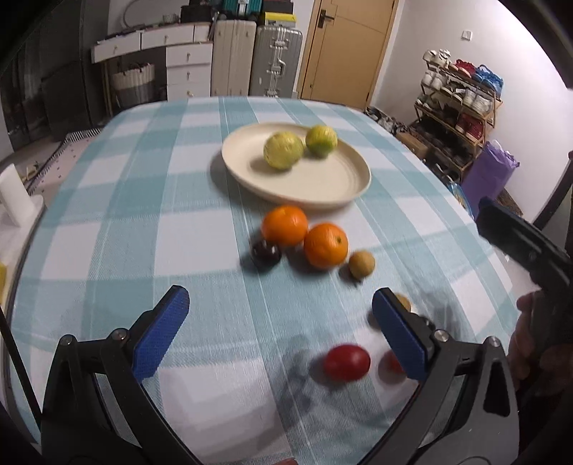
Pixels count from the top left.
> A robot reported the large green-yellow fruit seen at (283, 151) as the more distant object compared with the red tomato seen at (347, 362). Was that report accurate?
yes
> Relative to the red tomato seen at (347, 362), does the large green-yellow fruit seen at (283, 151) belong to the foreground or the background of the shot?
the background
